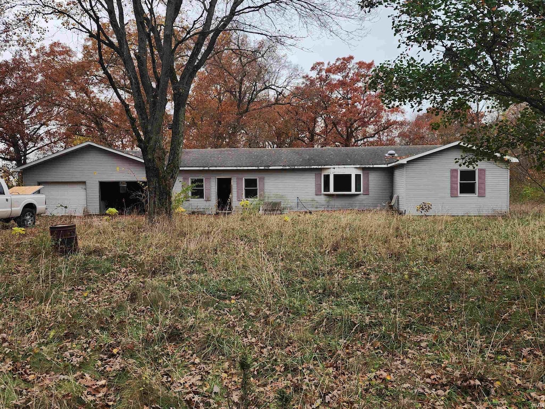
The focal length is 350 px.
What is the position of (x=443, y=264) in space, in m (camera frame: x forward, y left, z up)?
(5.98, -2.94, -1.03)

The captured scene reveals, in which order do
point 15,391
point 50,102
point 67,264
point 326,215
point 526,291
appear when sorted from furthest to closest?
point 50,102 > point 326,215 > point 67,264 > point 526,291 > point 15,391

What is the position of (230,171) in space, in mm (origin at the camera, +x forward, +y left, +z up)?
(18469, 2242, 1763)

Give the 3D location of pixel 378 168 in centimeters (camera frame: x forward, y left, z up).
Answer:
(1830, -557, 189)

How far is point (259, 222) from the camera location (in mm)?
10000

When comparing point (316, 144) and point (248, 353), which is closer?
point (248, 353)

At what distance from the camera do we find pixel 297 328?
4.01m

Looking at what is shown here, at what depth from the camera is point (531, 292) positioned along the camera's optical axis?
15.3ft

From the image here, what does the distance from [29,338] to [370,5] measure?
5581 millimetres

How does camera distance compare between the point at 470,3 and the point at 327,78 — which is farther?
the point at 327,78

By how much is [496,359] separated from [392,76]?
326 cm

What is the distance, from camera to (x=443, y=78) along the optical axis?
3930 mm

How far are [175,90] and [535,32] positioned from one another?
27.3 ft

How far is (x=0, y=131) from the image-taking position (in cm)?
2381

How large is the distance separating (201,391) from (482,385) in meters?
2.44

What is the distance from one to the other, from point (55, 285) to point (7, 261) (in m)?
1.82

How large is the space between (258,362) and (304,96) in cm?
2561

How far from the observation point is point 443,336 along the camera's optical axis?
377 cm

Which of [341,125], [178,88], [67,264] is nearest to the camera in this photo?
[67,264]

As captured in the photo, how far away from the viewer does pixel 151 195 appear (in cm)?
922

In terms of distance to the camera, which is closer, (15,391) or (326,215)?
(15,391)

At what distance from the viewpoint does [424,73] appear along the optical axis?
4055 millimetres

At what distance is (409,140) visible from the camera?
103 ft
